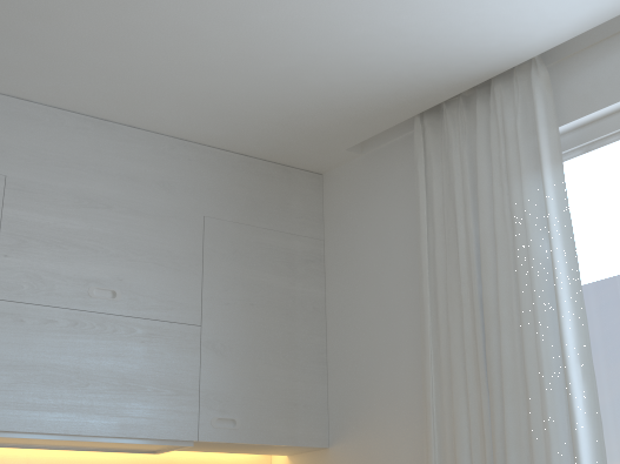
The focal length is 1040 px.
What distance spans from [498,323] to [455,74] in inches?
34.7

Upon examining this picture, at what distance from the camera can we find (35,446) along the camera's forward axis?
3800 millimetres

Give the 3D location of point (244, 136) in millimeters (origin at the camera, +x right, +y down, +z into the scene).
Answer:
(-263, -381, 4165)

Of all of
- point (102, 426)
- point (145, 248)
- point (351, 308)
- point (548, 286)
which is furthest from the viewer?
point (351, 308)

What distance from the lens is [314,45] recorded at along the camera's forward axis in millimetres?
3426

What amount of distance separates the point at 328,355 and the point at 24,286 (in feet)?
4.27

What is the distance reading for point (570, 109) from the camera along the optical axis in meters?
3.49

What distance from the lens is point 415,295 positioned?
3.97 m

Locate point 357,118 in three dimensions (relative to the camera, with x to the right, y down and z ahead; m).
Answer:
(0.18, -0.44, 4.01)

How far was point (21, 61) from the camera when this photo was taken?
351 cm

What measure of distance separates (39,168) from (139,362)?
0.78 meters

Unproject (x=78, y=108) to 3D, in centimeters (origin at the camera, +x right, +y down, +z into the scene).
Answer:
(-86, -46, 388)

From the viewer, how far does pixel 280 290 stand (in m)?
4.29

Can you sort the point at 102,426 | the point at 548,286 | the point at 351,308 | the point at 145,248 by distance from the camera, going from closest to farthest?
the point at 548,286, the point at 102,426, the point at 145,248, the point at 351,308

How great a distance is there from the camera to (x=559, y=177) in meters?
3.45

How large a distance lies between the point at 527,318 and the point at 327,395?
116 centimetres

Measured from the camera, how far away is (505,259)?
353 cm

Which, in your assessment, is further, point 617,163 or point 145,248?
point 145,248

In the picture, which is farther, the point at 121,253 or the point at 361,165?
the point at 361,165

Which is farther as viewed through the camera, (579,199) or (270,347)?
(270,347)

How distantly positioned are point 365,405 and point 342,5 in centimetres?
166

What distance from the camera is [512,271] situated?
11.5 feet

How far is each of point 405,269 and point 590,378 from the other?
0.99 meters
